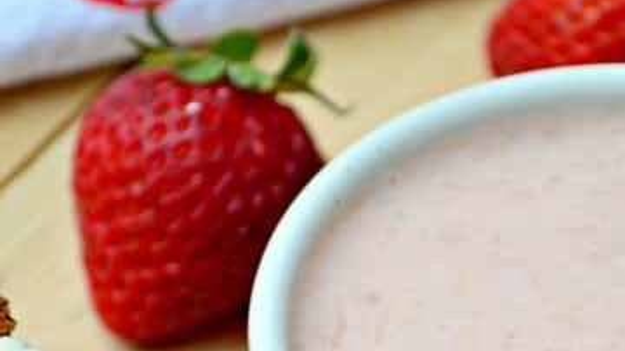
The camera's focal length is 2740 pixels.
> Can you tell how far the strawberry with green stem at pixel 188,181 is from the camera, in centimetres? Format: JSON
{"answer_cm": 38.2}
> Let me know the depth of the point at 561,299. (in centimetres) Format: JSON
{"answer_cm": 35.2}
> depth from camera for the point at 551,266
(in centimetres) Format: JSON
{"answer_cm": 35.7}
